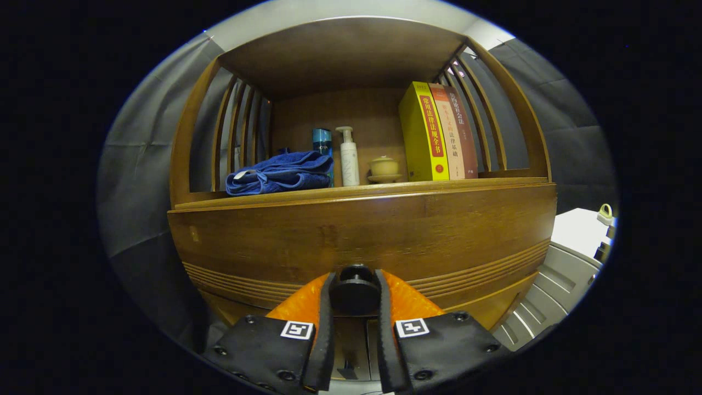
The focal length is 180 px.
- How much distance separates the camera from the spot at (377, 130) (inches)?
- ~19.9 inches
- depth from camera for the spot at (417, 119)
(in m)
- ~0.364 meters
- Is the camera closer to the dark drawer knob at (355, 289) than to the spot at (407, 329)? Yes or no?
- no
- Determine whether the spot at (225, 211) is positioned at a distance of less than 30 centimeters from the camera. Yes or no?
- yes
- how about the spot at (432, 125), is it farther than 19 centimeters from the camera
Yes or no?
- yes
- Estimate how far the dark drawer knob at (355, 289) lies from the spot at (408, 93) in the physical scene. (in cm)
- ~49.0 centimeters
